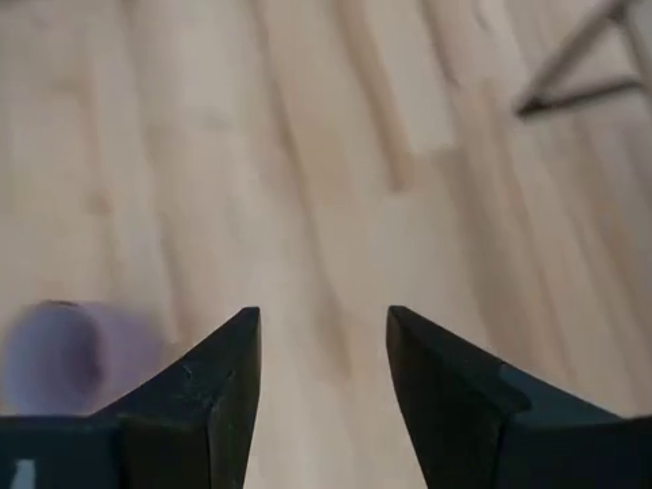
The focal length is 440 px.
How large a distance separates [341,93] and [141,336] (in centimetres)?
26.9

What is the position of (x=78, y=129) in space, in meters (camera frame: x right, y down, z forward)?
(-0.245, -0.114, 0.415)

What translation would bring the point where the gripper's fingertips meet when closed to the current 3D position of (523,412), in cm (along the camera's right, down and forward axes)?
(2.6, 0.3, -4.8)

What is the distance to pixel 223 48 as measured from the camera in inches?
16.20

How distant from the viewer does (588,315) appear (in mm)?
350

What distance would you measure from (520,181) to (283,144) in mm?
200

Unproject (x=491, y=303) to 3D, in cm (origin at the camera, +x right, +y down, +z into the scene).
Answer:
(12.8, 4.6, 35.7)

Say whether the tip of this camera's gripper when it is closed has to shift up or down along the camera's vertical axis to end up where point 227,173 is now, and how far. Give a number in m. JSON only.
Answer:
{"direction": "up", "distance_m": 0.084}

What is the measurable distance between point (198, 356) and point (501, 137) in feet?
1.18

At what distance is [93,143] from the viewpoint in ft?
1.35

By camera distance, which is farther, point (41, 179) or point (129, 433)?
point (41, 179)

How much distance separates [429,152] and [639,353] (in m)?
0.22

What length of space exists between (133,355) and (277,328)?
0.380ft

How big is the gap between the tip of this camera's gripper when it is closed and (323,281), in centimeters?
26.3

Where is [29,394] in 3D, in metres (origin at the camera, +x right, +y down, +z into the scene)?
(-0.211, 0.107, 0.293)

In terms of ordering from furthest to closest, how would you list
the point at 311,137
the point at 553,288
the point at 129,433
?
1. the point at 311,137
2. the point at 553,288
3. the point at 129,433

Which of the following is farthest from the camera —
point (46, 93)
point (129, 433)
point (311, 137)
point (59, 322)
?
point (46, 93)

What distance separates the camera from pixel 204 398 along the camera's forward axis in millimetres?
61

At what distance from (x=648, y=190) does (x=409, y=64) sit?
0.696 feet

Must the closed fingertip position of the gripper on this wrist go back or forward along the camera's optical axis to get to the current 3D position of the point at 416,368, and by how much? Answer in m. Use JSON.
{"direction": "back", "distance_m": 0.020}

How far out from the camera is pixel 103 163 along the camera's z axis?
1.335ft

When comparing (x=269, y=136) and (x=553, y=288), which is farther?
(x=269, y=136)

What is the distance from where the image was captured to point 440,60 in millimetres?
390

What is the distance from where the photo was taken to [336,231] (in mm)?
377

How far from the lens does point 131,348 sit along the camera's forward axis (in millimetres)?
314

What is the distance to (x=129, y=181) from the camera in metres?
0.40

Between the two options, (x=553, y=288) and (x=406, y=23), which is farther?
(x=406, y=23)
